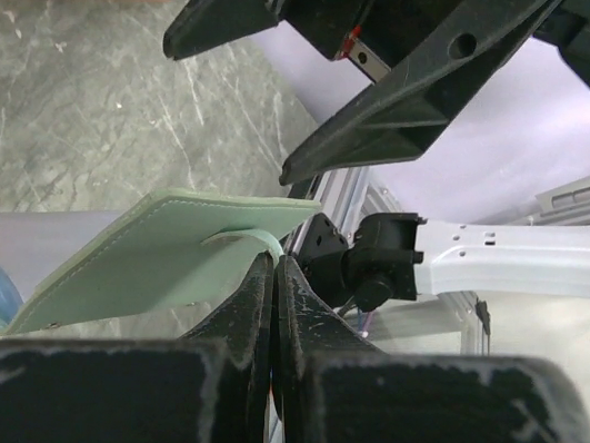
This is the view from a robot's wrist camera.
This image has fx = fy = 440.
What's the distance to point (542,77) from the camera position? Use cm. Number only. 57.0
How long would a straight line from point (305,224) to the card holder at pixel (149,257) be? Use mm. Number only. 422
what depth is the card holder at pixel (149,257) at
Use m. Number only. 0.142
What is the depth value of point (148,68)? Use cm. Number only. 43.6
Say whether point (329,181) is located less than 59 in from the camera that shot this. yes
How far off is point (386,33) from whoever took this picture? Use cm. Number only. 20.5
